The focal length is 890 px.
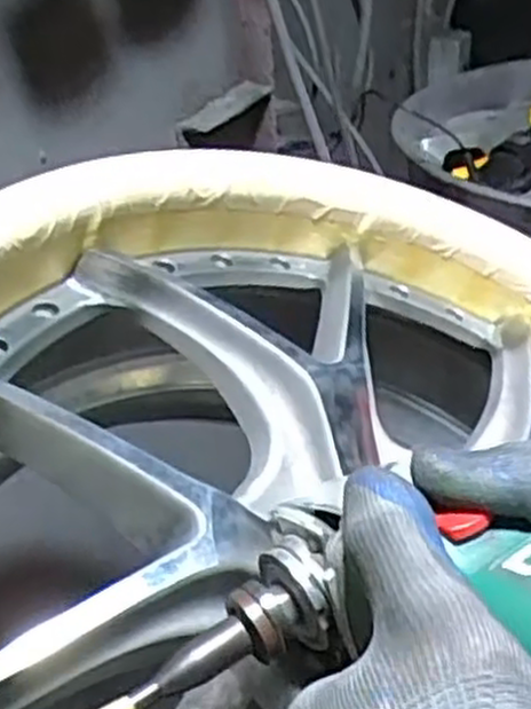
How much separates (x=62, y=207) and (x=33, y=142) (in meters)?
0.21

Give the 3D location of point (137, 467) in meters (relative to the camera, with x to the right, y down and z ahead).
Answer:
(-0.052, 0.046, 0.360)

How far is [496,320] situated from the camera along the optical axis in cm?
57.3

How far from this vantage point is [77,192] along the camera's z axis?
0.46 m

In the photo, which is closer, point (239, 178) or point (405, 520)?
point (405, 520)

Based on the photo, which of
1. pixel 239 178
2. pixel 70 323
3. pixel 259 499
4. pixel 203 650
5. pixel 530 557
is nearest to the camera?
pixel 530 557

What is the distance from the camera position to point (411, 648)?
220 millimetres

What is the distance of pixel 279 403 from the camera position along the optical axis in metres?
0.43

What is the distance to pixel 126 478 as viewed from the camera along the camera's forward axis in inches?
14.26

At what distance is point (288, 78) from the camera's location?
84.2 cm

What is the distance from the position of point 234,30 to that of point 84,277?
424 millimetres

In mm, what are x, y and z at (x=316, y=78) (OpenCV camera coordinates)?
(47, -253, 842)

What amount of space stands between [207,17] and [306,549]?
0.59 m

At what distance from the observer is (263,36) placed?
83.3 centimetres

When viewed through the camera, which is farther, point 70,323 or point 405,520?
point 70,323

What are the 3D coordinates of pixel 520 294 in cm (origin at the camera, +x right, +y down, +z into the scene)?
(16.0, -3.7, 56.4)

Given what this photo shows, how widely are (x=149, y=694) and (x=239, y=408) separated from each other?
169 mm

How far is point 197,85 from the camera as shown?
789 millimetres

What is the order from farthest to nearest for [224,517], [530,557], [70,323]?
[70,323], [224,517], [530,557]

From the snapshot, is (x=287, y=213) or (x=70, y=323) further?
(x=287, y=213)

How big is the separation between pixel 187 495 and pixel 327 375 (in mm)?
109

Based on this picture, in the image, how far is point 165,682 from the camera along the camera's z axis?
305 millimetres

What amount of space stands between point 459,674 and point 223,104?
668mm
